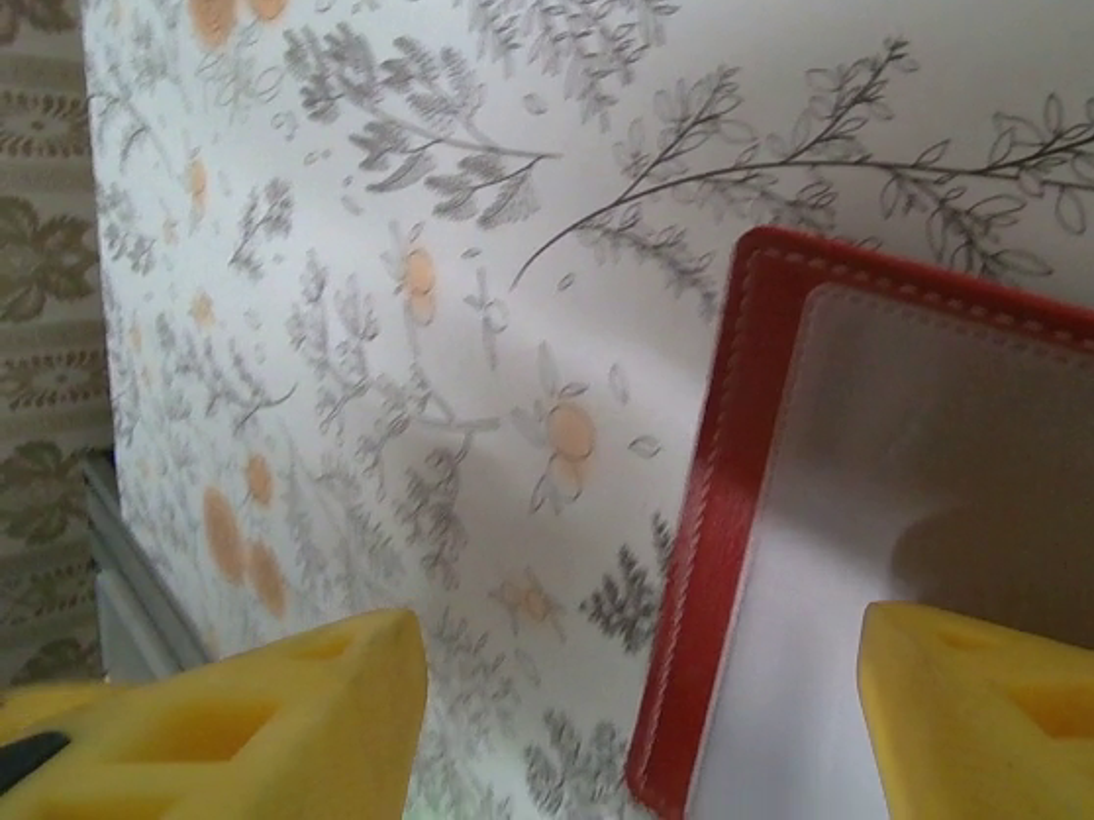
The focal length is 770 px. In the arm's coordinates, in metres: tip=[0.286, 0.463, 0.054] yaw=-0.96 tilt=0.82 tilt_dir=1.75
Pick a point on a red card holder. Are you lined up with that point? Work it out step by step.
Red card holder: pixel (969, 446)
Spot straight below the gripper: (776, 567)
Offset right in the image ≈ 0.027 m
Offset up in the image ≈ 0.023 m
Image right, in the arm's axes = (cos(yaw), sin(yaw)) = (cos(-0.96), sin(-0.96)) = (0.574, -0.819)
Image up, in the arm's axes = (-sin(yaw), cos(yaw)) = (0.819, 0.574)
Move = offset right × image right + offset up × image up = 0.027 × (0.574, -0.819) + 0.023 × (0.819, 0.574) = (0.034, -0.009) m
Target = tip + move = (0.286, 0.463) + (0.034, -0.009) = (0.320, 0.454) m
Distance to move = √(0.034² + (-0.009)²) = 0.035 m
Lined up (within 0.02 m)? 0.035 ≥ 0.02, so no
